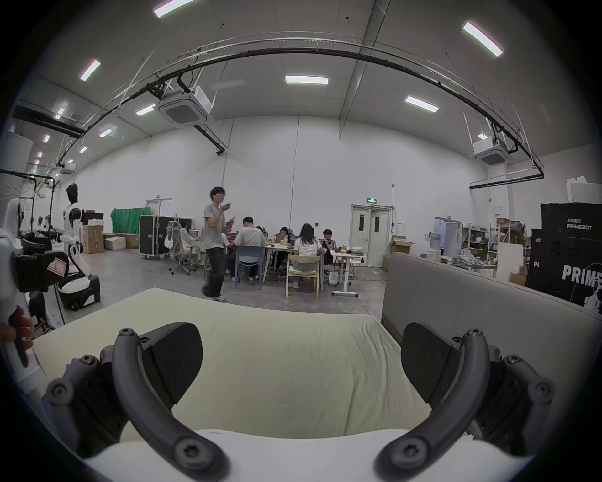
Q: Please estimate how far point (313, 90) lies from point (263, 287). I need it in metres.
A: 5.76m
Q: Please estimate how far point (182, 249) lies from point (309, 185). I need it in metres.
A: 4.37m
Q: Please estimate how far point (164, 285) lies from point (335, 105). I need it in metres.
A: 7.02m
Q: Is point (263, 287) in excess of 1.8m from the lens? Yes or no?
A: Yes
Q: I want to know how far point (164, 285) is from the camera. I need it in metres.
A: 2.56m
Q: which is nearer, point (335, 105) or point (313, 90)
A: Point (313, 90)
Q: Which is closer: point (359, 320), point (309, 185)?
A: Point (359, 320)
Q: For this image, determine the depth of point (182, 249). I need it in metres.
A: 3.18m
